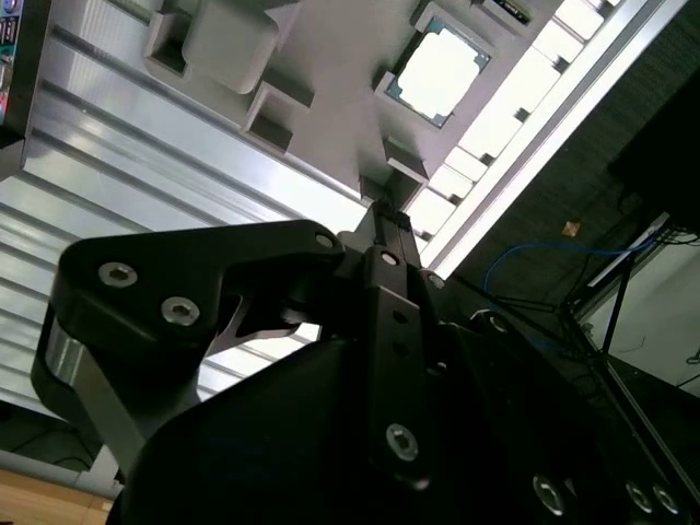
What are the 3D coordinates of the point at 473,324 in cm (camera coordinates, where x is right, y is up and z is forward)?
(3.5, -1.8, 12.1)

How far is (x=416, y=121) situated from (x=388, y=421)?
0.904 ft

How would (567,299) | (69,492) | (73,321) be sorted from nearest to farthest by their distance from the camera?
(73,321) < (69,492) < (567,299)

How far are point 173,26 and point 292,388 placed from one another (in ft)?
0.90

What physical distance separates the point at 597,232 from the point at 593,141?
0.28 m

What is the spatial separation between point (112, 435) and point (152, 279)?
0.090 ft

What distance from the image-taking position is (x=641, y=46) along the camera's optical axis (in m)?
0.29

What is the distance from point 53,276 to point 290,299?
376 millimetres

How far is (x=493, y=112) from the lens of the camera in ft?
1.03

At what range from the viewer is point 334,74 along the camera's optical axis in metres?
0.29

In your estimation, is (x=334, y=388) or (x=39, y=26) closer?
(x=334, y=388)

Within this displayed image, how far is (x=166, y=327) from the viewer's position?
0.235 feet

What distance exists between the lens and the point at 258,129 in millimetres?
287

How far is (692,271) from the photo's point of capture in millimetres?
1187

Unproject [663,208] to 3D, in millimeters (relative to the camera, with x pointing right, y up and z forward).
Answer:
(719, 120, 979)

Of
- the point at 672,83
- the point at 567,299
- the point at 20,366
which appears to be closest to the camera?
the point at 20,366

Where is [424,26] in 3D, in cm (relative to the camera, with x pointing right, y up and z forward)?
(4.8, 14.7, 26.9)

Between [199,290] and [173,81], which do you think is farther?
[173,81]

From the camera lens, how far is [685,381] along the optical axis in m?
1.43

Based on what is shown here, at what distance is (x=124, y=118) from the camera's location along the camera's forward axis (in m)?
0.32

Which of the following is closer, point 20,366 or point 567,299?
point 20,366

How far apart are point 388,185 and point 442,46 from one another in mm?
104

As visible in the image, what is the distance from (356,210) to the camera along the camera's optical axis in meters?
0.36
